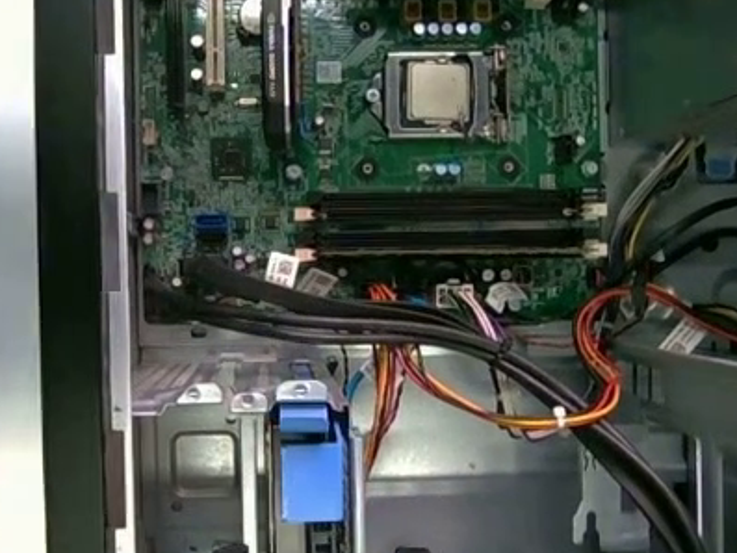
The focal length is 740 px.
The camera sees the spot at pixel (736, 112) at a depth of 339 mm.
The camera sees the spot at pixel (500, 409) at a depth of 350 mm.
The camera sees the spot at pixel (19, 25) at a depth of 380 mm.
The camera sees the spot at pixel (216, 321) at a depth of 320 mm.
